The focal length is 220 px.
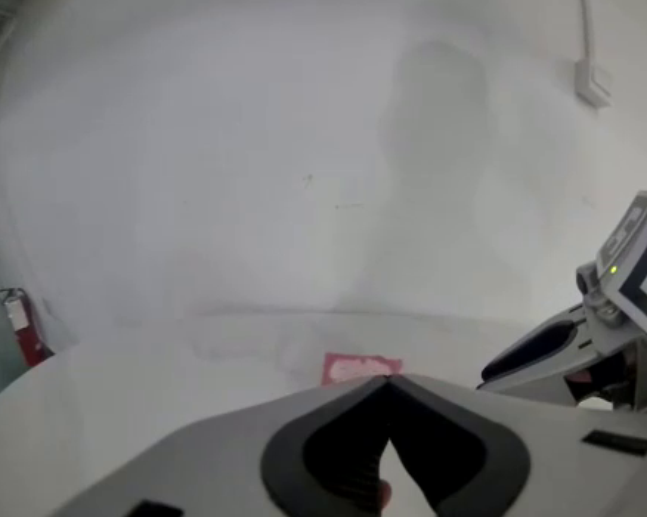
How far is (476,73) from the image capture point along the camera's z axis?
0.855 feet

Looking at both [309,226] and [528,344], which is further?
[309,226]

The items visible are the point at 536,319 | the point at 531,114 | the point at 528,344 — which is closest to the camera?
the point at 528,344

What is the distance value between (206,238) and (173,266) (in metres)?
0.097

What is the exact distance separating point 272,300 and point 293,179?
21.4cm

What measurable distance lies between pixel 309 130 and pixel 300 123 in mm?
19

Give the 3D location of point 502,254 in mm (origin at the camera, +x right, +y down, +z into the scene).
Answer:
(345, -10, 343)

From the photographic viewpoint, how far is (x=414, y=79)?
0.931 ft

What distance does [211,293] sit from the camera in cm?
41.5

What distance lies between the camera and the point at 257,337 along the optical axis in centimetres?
30.0

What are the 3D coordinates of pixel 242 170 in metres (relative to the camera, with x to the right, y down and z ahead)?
(-0.134, -0.142, 0.354)

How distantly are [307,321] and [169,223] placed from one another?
12.24 inches

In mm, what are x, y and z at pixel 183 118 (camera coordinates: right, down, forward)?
(-252, -239, 338)

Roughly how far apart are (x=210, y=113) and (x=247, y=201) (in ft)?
0.549

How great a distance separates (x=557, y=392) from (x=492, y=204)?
35.8 cm

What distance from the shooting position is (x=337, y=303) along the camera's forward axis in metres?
0.400

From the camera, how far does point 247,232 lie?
1.245 feet

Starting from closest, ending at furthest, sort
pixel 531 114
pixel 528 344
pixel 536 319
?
1. pixel 528 344
2. pixel 531 114
3. pixel 536 319

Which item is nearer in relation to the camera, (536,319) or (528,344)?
(528,344)

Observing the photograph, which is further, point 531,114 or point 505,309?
point 505,309

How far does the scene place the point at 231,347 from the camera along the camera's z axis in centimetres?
27.3

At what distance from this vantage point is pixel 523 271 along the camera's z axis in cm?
34.3

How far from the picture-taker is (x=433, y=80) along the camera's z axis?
0.279m
